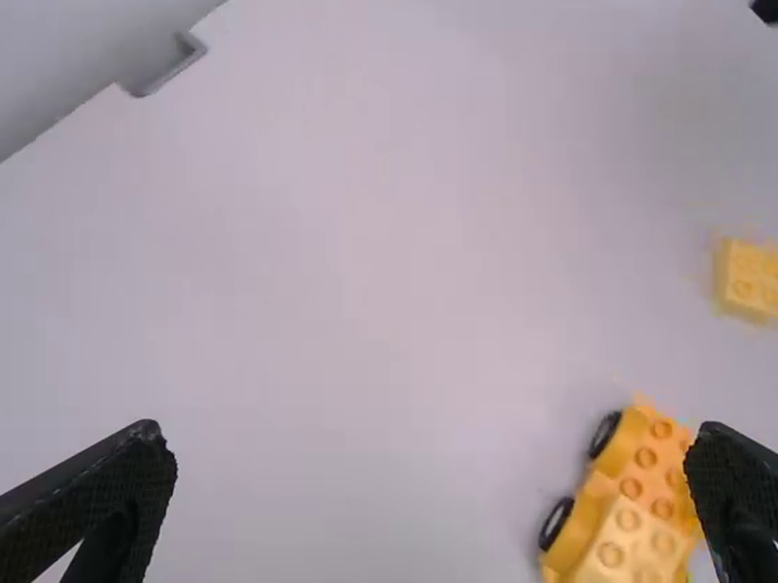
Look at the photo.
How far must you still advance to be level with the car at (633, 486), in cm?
About 10.5cm, forward only.
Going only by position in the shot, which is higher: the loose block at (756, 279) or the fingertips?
In the shot, the loose block at (756, 279) appears higher than the fingertips.
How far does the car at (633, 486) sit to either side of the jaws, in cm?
Estimate: 9.6cm to the right.
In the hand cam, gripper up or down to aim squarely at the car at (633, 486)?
Down.
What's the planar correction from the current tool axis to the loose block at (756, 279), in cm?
It's 18.0cm to the right and 6.7cm down in the gripper's frame.
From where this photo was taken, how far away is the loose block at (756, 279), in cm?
It's roughly 29.1cm from the lens.
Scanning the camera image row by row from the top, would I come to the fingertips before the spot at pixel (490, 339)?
No.
